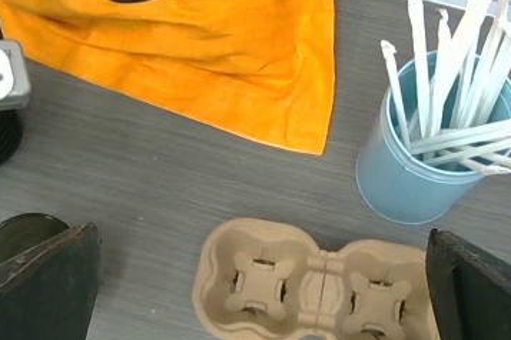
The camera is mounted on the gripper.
Measure the gap from the fingertips to the brown cup carrier. Answer in millimetres.
Answer: 374 millimetres.
